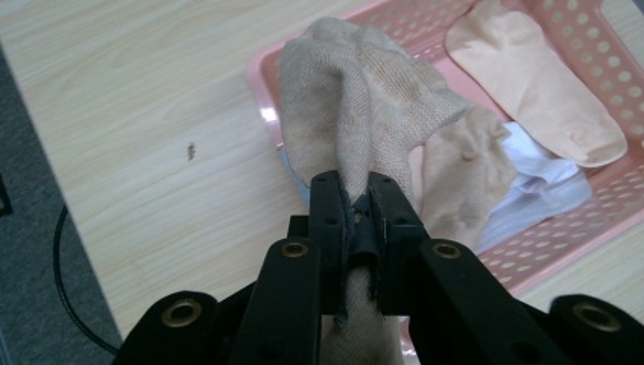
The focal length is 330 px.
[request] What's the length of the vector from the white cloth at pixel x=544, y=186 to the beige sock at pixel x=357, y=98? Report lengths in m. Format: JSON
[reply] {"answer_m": 0.207}
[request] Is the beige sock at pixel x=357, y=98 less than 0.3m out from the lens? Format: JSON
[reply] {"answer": true}
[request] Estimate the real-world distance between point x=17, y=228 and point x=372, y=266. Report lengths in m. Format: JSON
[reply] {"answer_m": 1.184}
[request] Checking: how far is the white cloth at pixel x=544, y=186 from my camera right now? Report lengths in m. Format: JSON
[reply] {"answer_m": 0.253}
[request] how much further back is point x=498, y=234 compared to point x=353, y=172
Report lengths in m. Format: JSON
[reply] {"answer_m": 0.163}
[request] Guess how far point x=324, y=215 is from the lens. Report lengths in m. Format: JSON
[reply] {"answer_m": 0.086}
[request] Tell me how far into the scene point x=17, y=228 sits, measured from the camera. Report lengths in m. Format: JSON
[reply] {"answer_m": 0.902}
